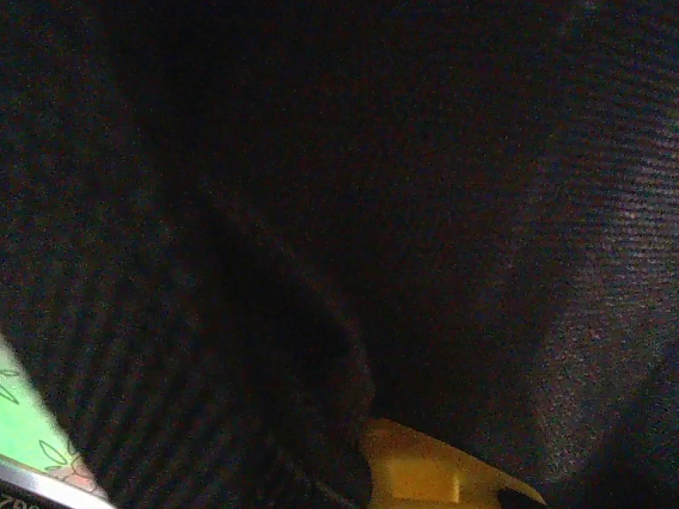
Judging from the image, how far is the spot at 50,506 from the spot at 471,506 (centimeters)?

I'd say 13.1 cm.

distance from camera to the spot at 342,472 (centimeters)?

It's 6.8 cm away.

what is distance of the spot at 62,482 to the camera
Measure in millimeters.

130 mm, roughly.

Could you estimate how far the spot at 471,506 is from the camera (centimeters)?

Depth: 5.9 cm.

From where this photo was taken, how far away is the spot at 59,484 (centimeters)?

Somewhere near 13.0 cm.

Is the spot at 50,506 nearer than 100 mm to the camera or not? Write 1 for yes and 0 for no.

0

